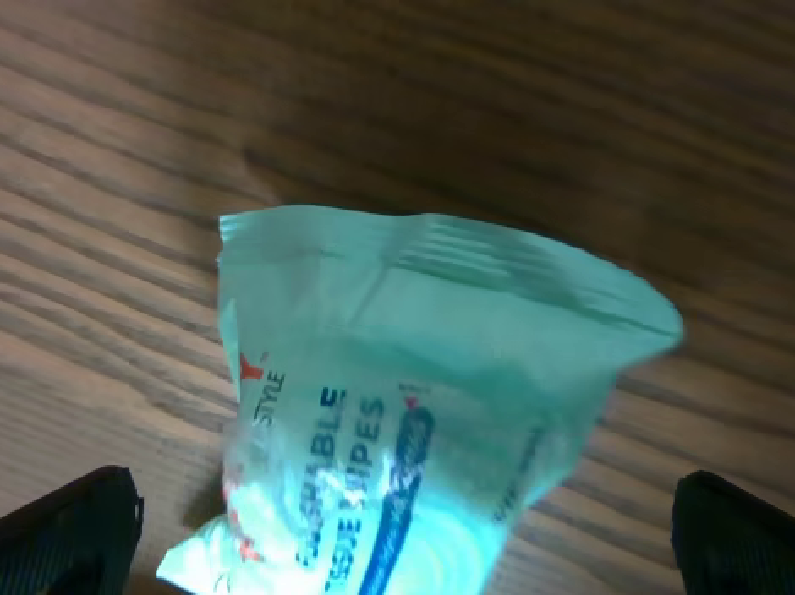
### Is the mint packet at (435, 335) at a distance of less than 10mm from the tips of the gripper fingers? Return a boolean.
False

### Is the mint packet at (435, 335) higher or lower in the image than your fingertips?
Higher

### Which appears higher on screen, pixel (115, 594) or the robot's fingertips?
The robot's fingertips

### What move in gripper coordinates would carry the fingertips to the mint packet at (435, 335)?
Right by 6mm, up by 29mm, forward by 6mm

